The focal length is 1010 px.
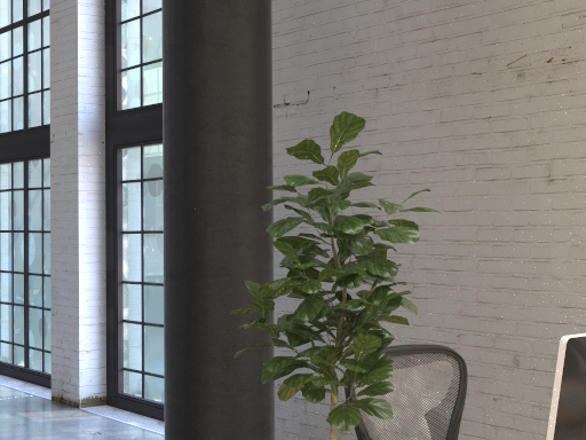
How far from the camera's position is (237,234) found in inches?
182

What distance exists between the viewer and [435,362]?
12.3 ft

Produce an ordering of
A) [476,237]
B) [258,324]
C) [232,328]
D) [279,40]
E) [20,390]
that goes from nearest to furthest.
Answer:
[258,324], [232,328], [476,237], [279,40], [20,390]

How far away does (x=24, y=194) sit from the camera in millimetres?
10145

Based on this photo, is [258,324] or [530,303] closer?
[258,324]

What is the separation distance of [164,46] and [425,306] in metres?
1.94

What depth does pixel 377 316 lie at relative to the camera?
2.52 metres

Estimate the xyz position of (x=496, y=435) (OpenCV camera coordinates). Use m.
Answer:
(1.00, 1.06, 5.04)

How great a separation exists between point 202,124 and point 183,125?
9cm

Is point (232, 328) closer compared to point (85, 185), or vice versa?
point (232, 328)

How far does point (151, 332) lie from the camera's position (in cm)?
826

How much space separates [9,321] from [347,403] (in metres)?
8.64

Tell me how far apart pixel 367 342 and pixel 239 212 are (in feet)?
7.51

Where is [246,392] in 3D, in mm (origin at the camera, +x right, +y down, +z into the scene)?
(-212, 787, 4648)

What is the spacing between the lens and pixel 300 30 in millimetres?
6224

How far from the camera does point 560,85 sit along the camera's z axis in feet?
15.5

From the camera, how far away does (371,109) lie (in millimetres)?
5730

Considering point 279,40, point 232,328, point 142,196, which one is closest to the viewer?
point 232,328

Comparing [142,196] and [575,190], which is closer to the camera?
[575,190]

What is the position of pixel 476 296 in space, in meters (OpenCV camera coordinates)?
(0.92, 0.38, 5.13)

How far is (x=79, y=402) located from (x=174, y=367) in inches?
164

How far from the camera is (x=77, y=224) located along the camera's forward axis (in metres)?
8.60

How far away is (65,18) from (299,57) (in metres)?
3.31
